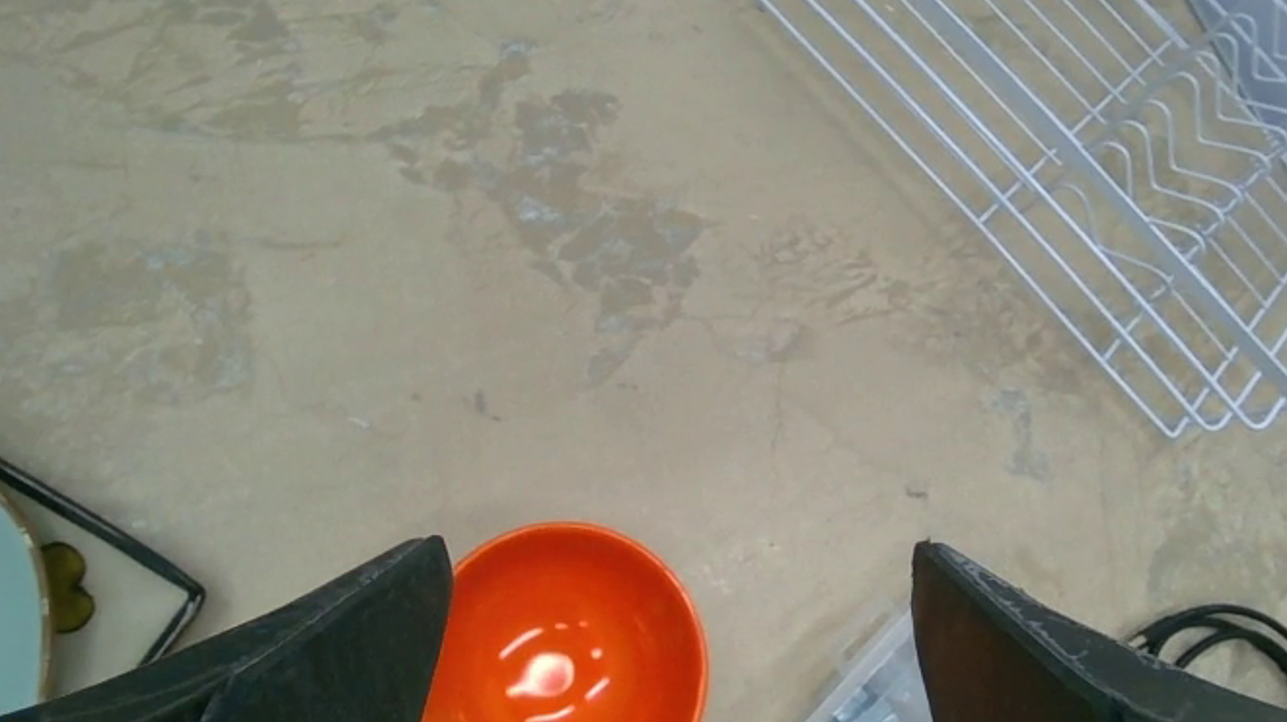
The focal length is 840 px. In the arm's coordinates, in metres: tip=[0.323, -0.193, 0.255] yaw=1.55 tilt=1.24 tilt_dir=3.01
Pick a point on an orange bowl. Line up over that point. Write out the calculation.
Orange bowl: at (561, 672)
Spot straight below the gripper: (538, 667)
Offset right in the image ≈ 0.010 m
Offset up in the image ≈ -0.002 m
Image right, in the arm's axes = (cos(yaw), sin(yaw)) = (cos(1.55), sin(1.55)) = (0.021, 1.000)
Image up, in the arm's axes = (-sin(yaw), cos(yaw)) = (-1.000, 0.021)
Move = offset right · image right + offset up · image up = 0.010 · (0.021, 1.000) + (-0.002) · (-1.000, 0.021) = (0.002, 0.010) m
New position = tip + move = (0.323, -0.193) + (0.002, 0.010) = (0.325, -0.183) m
Length of the move = √(0.002² + 0.010²) = 0.010 m
Already lined up (within 0.02 m)? 0.010 < 0.02, so yes
